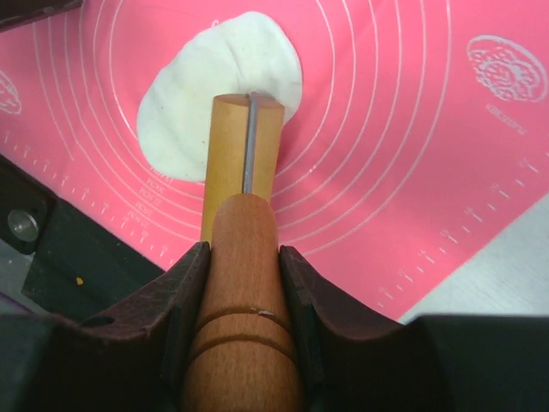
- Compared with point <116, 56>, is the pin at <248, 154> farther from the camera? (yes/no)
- No.
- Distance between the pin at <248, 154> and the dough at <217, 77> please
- Around 2.6 inches, point to point.
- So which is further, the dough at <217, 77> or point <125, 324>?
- The dough at <217, 77> is further away.
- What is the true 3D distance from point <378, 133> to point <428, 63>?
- Approximately 1.7 inches.
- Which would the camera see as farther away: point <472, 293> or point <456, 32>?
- Point <472, 293> is farther.
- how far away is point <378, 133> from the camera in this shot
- Its depth is about 8.7 inches.
